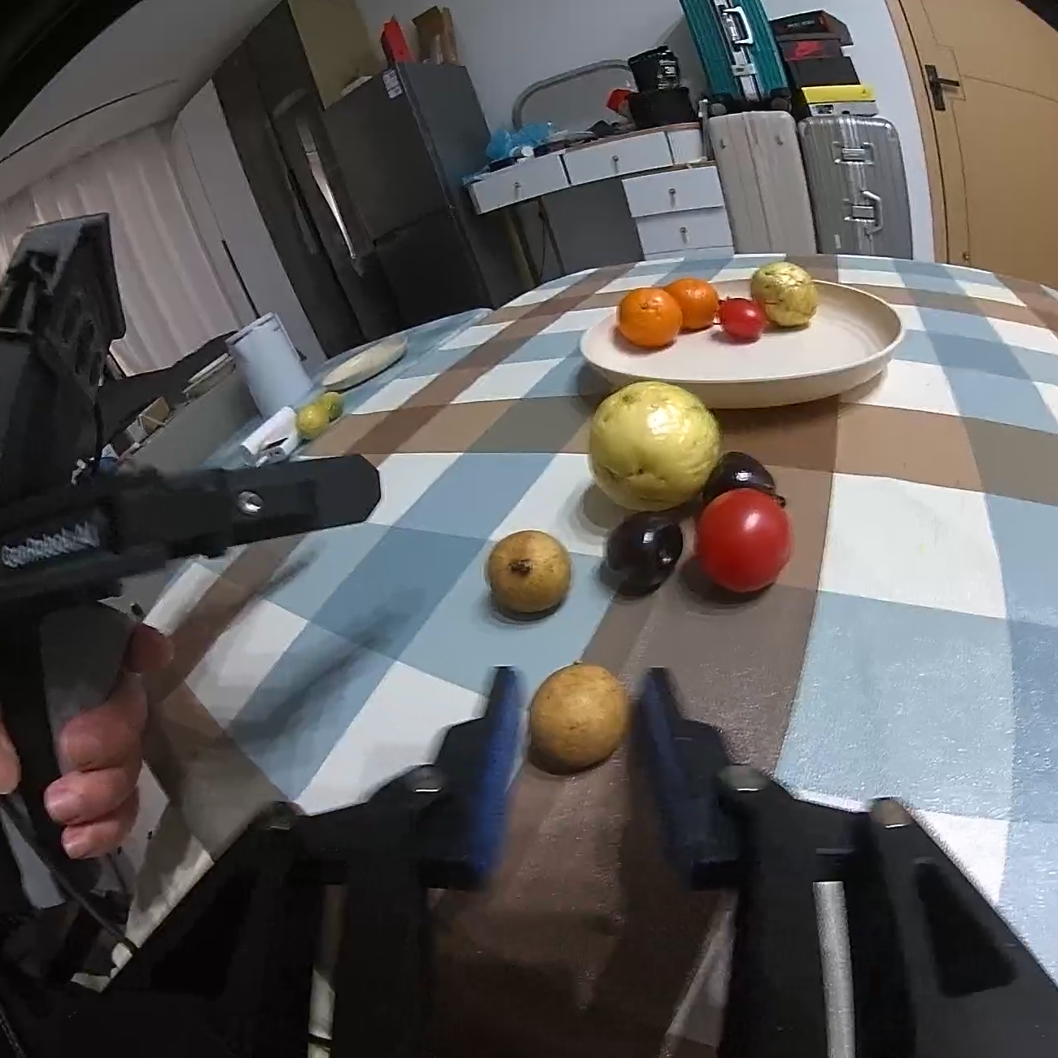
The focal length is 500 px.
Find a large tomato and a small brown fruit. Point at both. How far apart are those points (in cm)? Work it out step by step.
Large tomato: pixel (743, 531), depth ≈ 13.7 cm
Small brown fruit: pixel (526, 563), depth ≈ 15.5 cm
Offset in the image plane ≈ 6.4 cm
Depth offset = 15.5 - 13.7 = 1.8 cm
Distance = √(offset in the image plane² + depth offset²) = √(6.4² + 1.8²) = 6.6 cm
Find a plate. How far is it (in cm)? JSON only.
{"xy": [847, 343], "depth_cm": 25.6}
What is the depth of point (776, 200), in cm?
127.5
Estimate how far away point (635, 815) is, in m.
0.112
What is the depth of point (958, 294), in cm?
31.1
